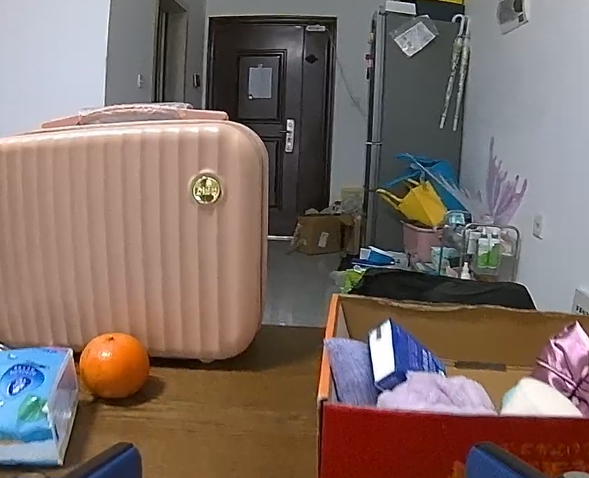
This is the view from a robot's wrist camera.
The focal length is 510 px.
Q1. From the camera's point of view, is the surface at (221,9) more than 1000cm away?
A1. No

Q2. Distance of the surface at (86,377) from the lens in centimetres?
A2. Around 41cm

Q3. Which is at a greater distance from the camera, the surface at (339,102) or the surface at (71,45)?
A3. The surface at (339,102)

Q4. Work out how far the surface at (277,307) is from the camera's viewpoint. (Unit: centimetres)
A4. Around 308cm

Q5. Work out how far the surface at (266,3) is from the camera's viewpoint. (Unit: centimetres)
A5. Around 453cm

